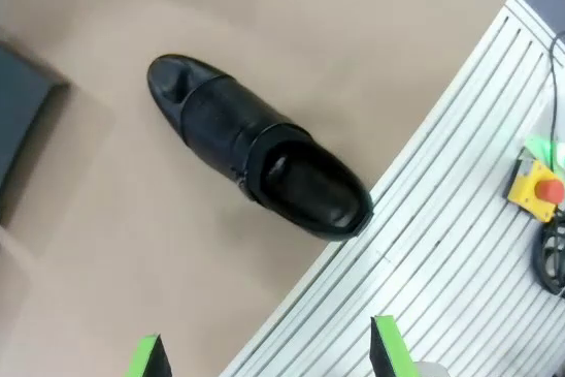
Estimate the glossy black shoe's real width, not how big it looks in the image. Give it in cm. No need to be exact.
7
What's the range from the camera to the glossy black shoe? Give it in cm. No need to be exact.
31
